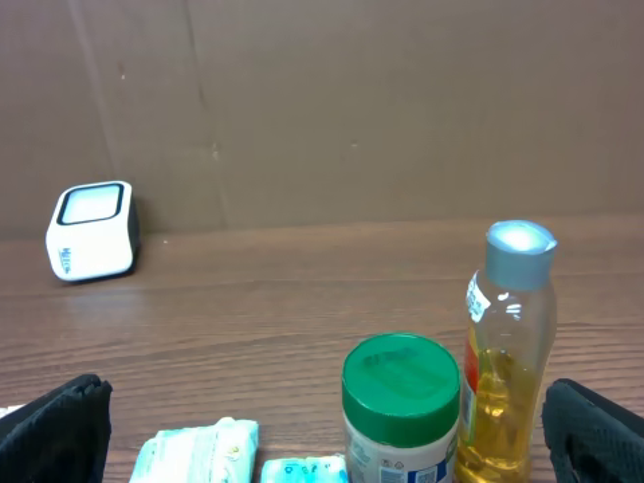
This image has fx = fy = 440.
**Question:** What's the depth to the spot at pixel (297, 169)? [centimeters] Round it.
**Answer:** 61

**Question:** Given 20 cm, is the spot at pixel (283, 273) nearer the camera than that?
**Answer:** Nope

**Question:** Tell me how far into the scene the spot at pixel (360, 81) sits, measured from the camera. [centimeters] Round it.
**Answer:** 55

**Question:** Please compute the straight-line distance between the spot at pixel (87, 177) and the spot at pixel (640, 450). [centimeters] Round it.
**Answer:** 69

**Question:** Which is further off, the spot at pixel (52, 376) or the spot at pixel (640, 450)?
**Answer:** spot at pixel (52, 376)

